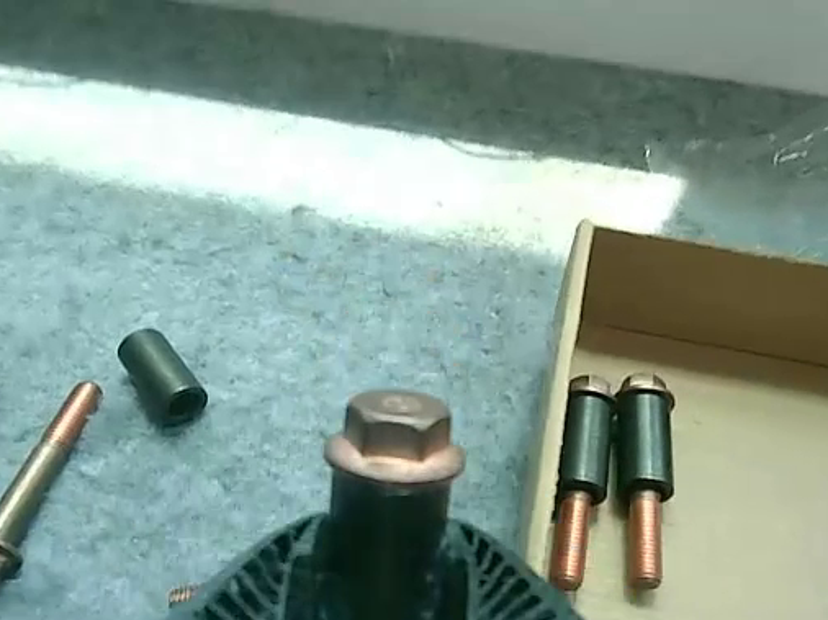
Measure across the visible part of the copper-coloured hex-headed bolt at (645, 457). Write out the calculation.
Actual span ≈ 7.4 cm
Endpoints: (645, 373), (645, 589)
Span in the image = 589 - 373 = 216 px
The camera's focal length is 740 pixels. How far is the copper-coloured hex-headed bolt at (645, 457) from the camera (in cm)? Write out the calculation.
Distance from the camera = focal length * actual span / span in the image = 740 * 7.4 / 216 = 25.4 cm
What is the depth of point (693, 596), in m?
0.227
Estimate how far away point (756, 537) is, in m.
0.240
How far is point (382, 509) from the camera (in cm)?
10.4
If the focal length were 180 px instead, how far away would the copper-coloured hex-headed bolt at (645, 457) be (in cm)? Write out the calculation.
Distance from the camera = focal length * actual span / span in the image = 180 * 7.4 / 216 = 6.2 cm
